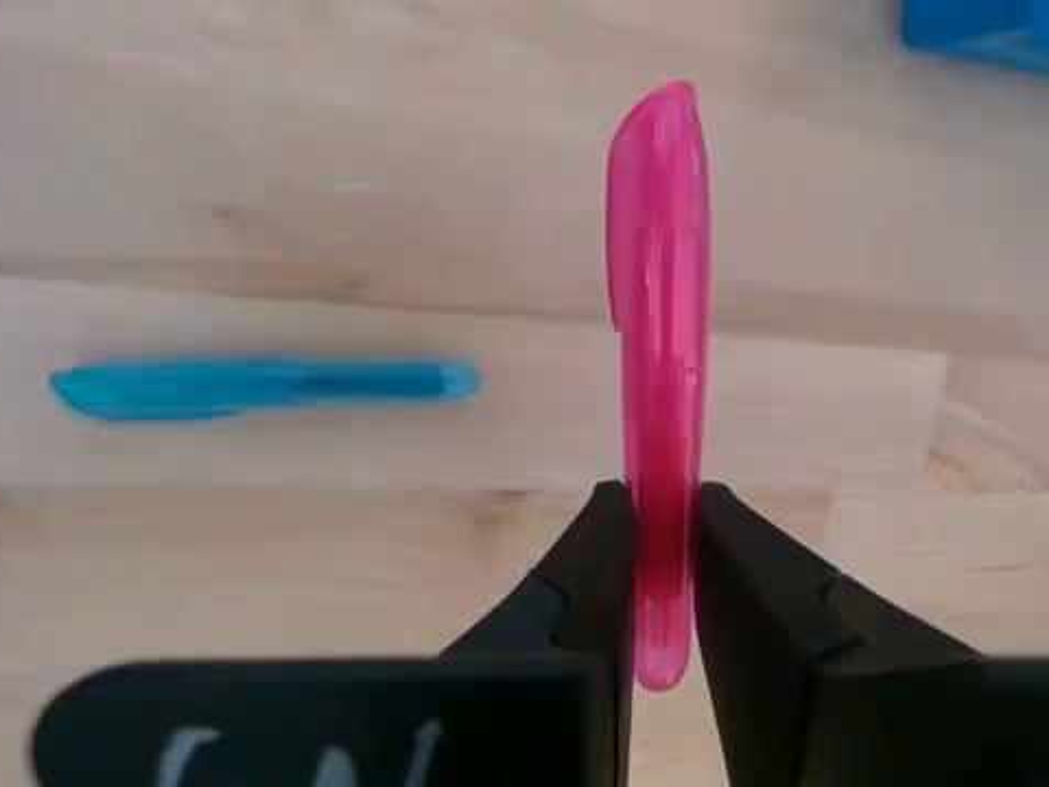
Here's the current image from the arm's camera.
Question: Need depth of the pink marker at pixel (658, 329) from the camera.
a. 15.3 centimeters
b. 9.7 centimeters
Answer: b. 9.7 centimeters

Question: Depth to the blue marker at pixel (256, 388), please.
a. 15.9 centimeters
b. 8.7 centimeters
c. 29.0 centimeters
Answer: a. 15.9 centimeters

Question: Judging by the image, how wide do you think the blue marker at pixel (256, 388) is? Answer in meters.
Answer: 0.013 meters.

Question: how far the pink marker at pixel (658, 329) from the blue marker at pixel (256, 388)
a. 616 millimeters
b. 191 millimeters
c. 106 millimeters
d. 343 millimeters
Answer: c. 106 millimeters

